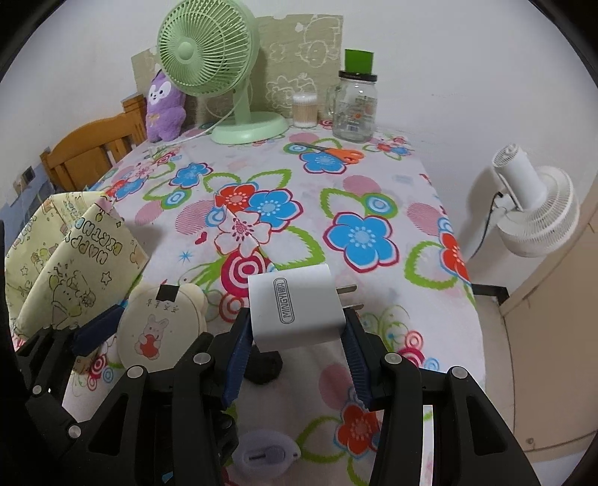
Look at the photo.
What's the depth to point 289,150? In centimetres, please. 37.2 cm.
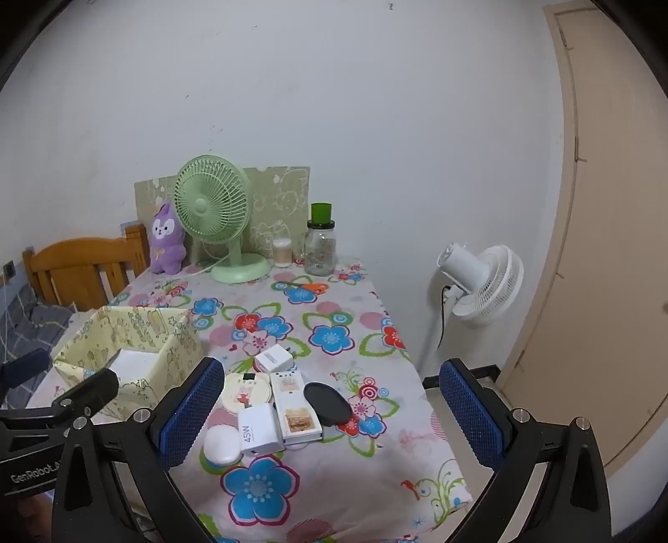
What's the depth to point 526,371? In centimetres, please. 97.6 cm.
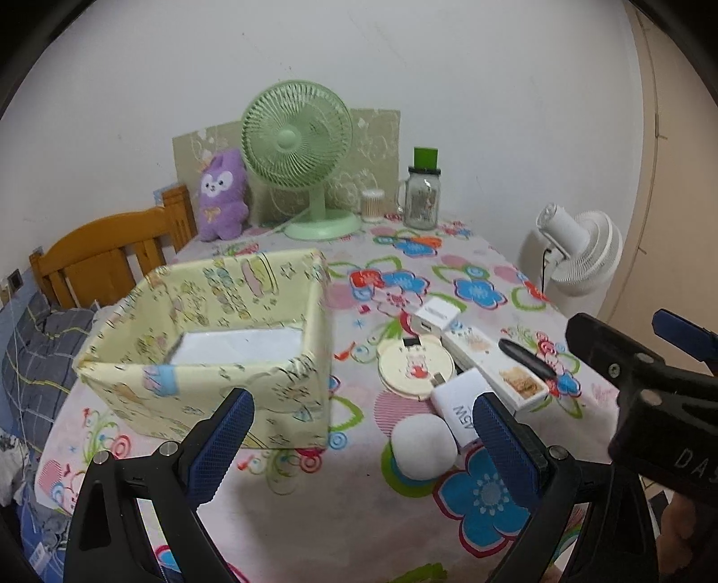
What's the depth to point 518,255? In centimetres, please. 81.3 cm.
